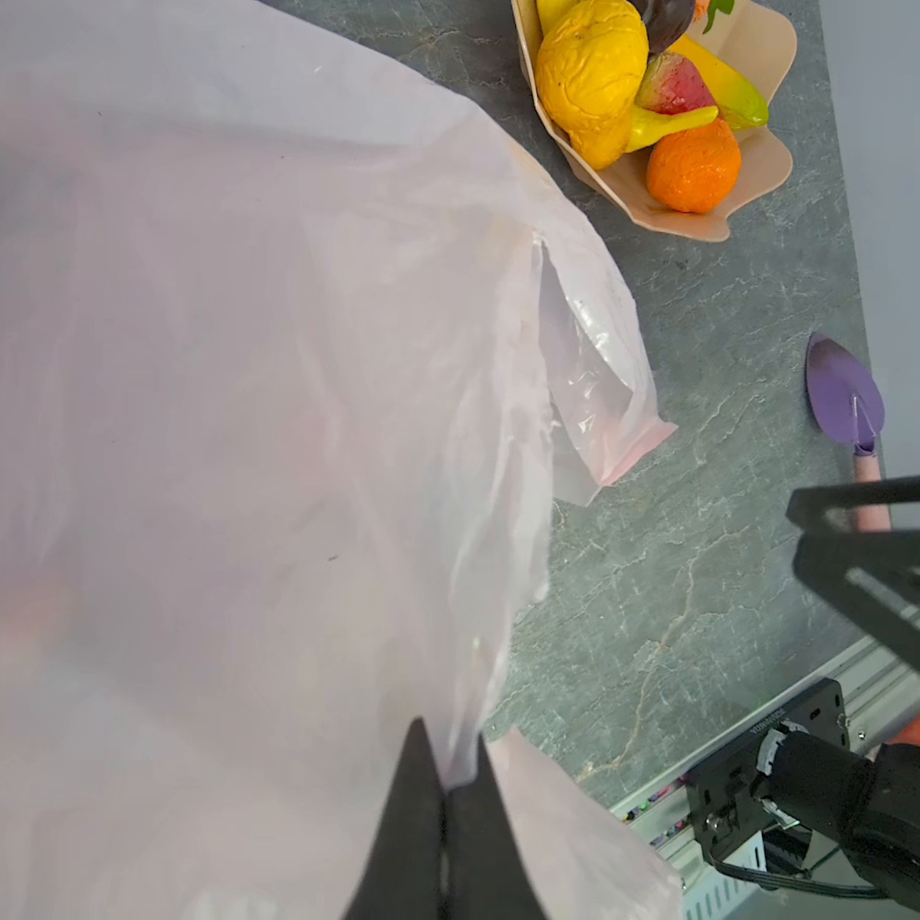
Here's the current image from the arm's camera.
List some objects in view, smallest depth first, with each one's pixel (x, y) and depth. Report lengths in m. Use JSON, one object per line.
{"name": "yellow lemon", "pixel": [591, 66], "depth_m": 0.291}
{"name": "yellow lemon", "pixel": [599, 147], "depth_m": 0.322}
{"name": "orange fruit", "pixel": [693, 170], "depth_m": 0.328}
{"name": "yellow banana", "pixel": [741, 105], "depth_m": 0.357}
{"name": "beige fruit basket", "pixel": [759, 42], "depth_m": 0.393}

